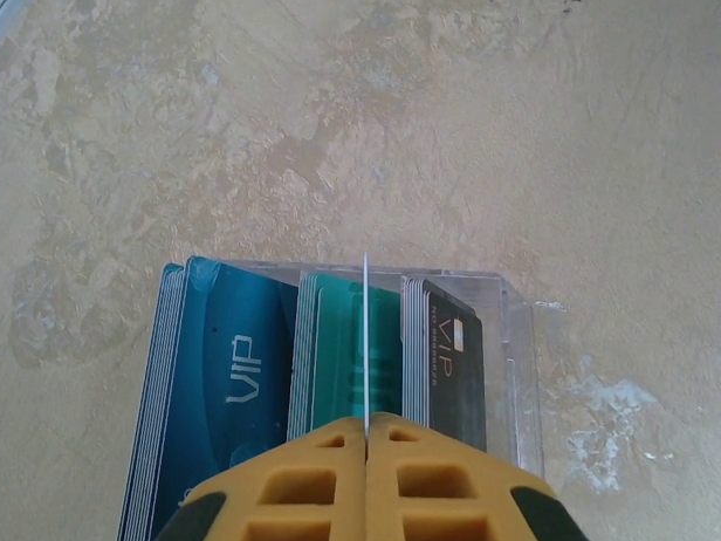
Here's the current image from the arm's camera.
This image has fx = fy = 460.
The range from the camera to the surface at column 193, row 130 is 246 mm.
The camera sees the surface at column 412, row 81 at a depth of 236 mm.
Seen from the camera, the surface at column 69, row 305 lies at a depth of 225 mm.
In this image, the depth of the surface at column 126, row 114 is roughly 257 mm.
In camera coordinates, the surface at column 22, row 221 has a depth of 244 mm.
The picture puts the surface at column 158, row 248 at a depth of 227 mm.
